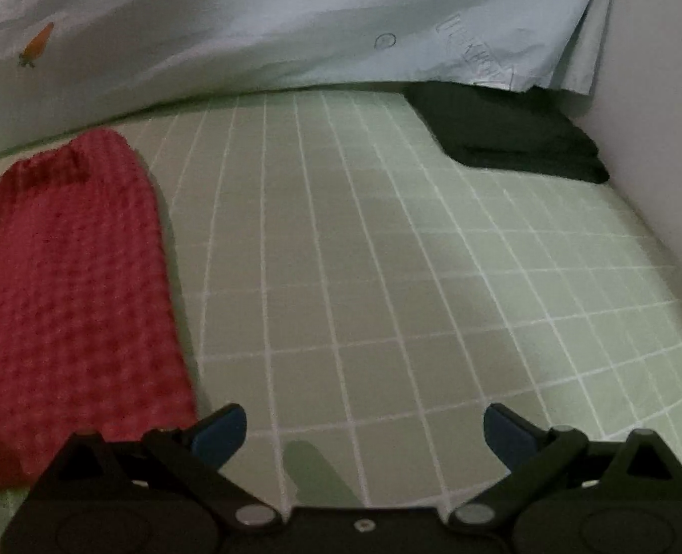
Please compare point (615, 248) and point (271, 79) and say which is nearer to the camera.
Pretty sure it's point (615, 248).

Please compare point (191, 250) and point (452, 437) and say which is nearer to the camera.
Pretty sure it's point (452, 437).

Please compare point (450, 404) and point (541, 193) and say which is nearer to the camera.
Pretty sure it's point (450, 404).

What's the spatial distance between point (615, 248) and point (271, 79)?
Looks like 44.4 cm.

